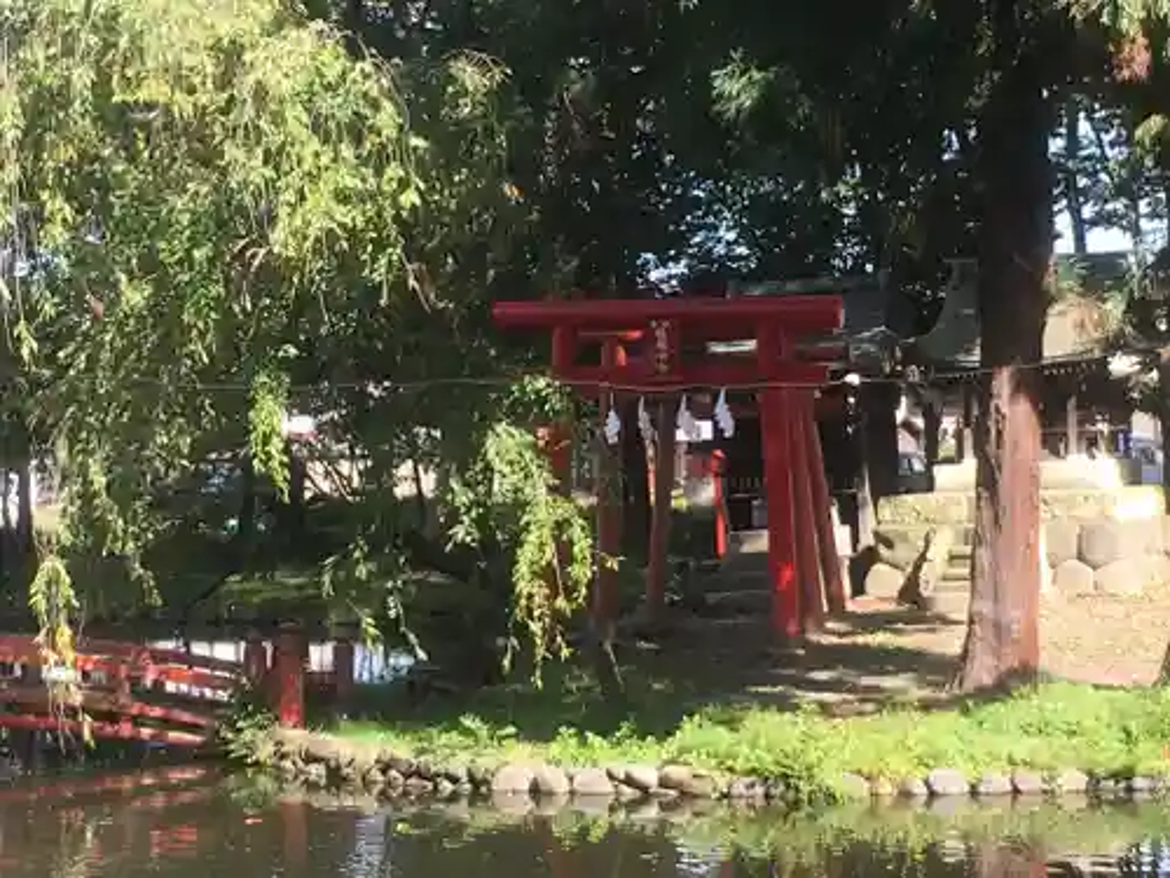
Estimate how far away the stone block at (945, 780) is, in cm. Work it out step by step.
Opposite edges: (926, 782), (969, 781)
Actual size ≈ 32.2 cm
Apparent size = √((969 − 926)² + (782 − 781)²) = 43 px
Focal length ≈ 1450 px
Depth = focal length × actual size ÷ apparent size = 1450 × 32.2 ÷ 43 = 1085.8 cm
